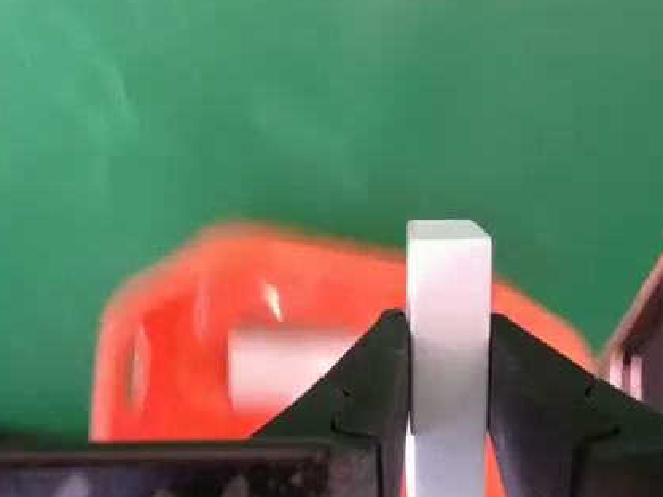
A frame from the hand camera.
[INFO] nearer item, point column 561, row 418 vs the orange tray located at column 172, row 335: point column 561, row 418
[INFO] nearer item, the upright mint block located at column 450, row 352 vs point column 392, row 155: the upright mint block located at column 450, row 352
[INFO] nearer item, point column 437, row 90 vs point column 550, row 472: point column 550, row 472
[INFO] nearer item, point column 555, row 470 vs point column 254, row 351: point column 555, row 470
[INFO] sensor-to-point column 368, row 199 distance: 20 cm
